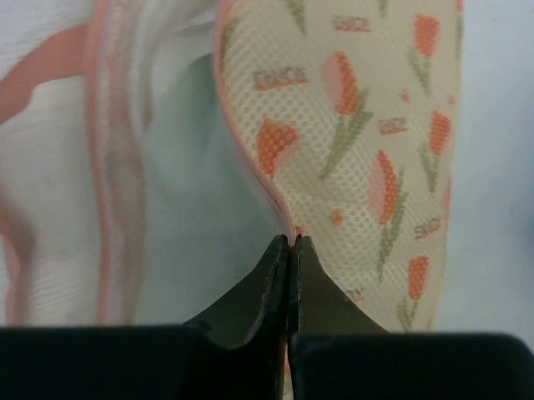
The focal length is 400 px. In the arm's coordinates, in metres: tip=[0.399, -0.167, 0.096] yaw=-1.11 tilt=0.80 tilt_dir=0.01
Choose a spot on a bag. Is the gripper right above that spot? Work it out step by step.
Bag: pixel (288, 108)
Spot straight below the gripper: (252, 204)
Offset right in the image ≈ 0.003 m
Offset up in the image ≈ 0.047 m
Image right, in the arm's axes = (cos(yaw), sin(yaw)) = (cos(-1.11), sin(-1.11)) = (0.445, -0.896)
Image up, in the arm's axes = (-sin(yaw), cos(yaw)) = (0.896, 0.445)
Move = offset right · image right + offset up · image up = 0.003 · (0.445, -0.896) + 0.047 · (0.896, 0.445) = (0.043, 0.018) m
New position = tip + move = (0.399, -0.167) + (0.043, 0.018) = (0.442, -0.149) m
Length of the move = √(0.043² + 0.018²) = 0.047 m
Lined up (within 0.02 m)? 0.047 ≥ 0.02, so no
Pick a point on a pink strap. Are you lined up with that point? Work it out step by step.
Pink strap: pixel (58, 58)
Spot straight below the gripper: (252, 204)
Offset right in the image ≈ -0.083 m
Offset up in the image ≈ 0.069 m
Image right, in the arm's axes = (cos(yaw), sin(yaw)) = (cos(-1.11), sin(-1.11)) = (0.445, -0.896)
Image up, in the arm's axes = (-sin(yaw), cos(yaw)) = (0.896, 0.445)
Move = offset right · image right + offset up · image up = -0.083 · (0.445, -0.896) + 0.069 · (0.896, 0.445) = (0.025, 0.105) m
New position = tip + move = (0.399, -0.167) + (0.025, 0.105) = (0.424, -0.062) m
Length of the move = √(0.025² + 0.105²) = 0.108 m
Lined up (within 0.02 m)? 0.108 ≥ 0.02, so no
